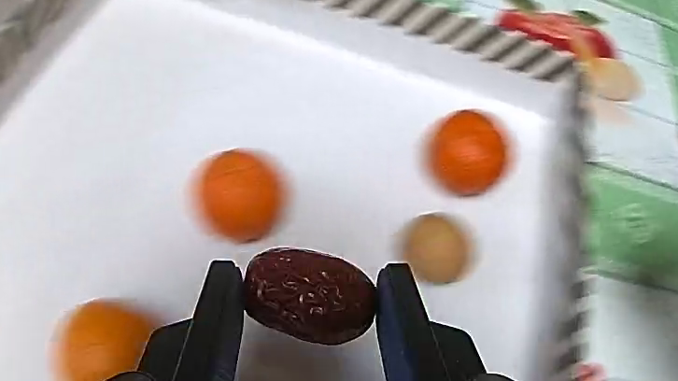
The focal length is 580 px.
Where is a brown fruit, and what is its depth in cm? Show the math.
Location: (311, 295)
Endpoints: (297, 338), (321, 253)
Size in the image = √((321 − 297)² + (338 − 253)²) = 88 px
Actual size ≈ 1.8 cm
Depth = focal length × actual size / size in the image = 580 × 1.8 / 88 = 11.9 cm
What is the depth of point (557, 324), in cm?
16.9
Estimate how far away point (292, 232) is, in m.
0.201
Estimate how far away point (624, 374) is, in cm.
18.2
